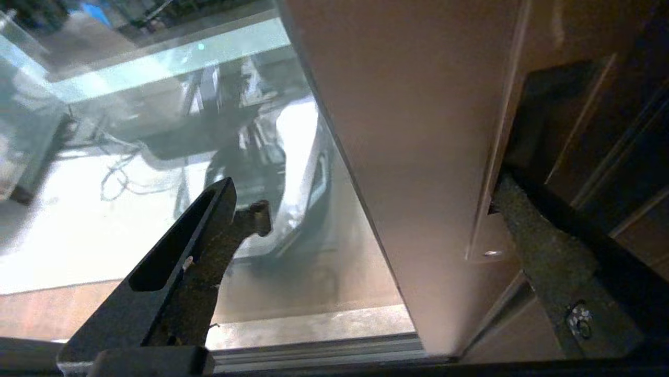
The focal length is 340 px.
Question: Based on this photo, what's the distance between pixel (428,179) and pixel (453,195), in centimetres?
Answer: My estimate is 2.5 centimetres.

Question: How far is pixel (428,179) from me, looking through this camera, in centimetres?
Answer: Depth: 18.7 centimetres.

Question: Please determine how far apart pixel (417,177) and pixel (465,205) are. Measure in centimetres.
Answer: Best guess: 4.4 centimetres.

Question: Can you tell if pixel (465,205) is more than 10 centimetres away from the camera?
Answer: Yes.

Question: How far are pixel (383,207) and pixel (449,205) from each other, in centimetres?
Answer: The distance is about 4.3 centimetres.

